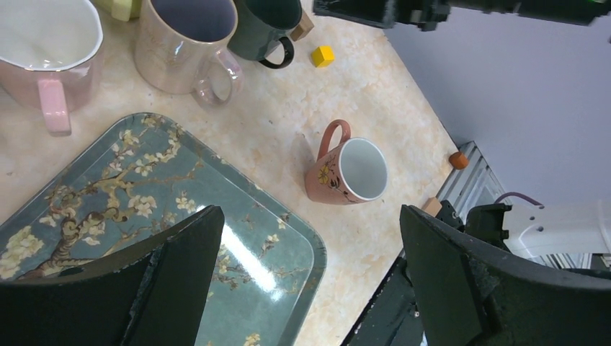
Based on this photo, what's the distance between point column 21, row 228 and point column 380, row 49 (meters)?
0.625 meters

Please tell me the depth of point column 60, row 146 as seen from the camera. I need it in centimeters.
The camera is 30.8 centimeters from point column 60, row 146.

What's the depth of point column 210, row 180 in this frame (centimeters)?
It's 37.9 centimeters away.

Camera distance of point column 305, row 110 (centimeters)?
Around 49.4 centimeters.

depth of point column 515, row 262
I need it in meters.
0.081 meters, roughly.

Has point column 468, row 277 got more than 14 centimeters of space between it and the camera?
no

